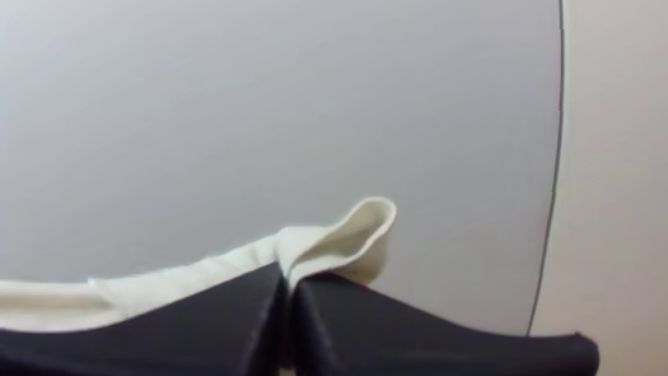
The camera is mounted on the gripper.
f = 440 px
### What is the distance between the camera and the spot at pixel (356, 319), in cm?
6.2 centimeters

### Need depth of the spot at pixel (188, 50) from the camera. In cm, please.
52.5 centimeters

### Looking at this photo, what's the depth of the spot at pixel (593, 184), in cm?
78.2 centimeters

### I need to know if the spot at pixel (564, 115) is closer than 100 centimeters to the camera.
yes

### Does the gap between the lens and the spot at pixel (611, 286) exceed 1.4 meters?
no

